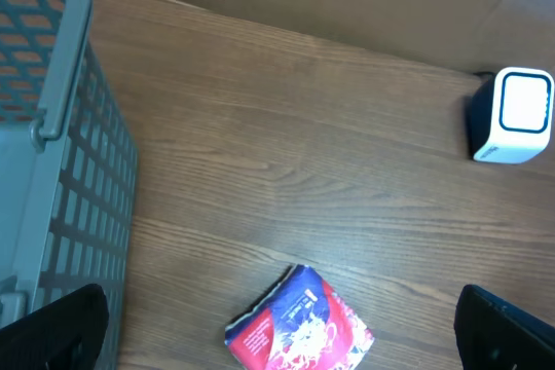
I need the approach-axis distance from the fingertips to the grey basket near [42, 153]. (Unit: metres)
0.13 metres along the approach axis.

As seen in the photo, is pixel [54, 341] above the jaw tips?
No.

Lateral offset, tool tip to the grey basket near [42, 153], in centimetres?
That's 15 centimetres to the left.

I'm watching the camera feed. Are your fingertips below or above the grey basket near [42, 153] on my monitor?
In the frame, the fingertips are below the grey basket near [42, 153].

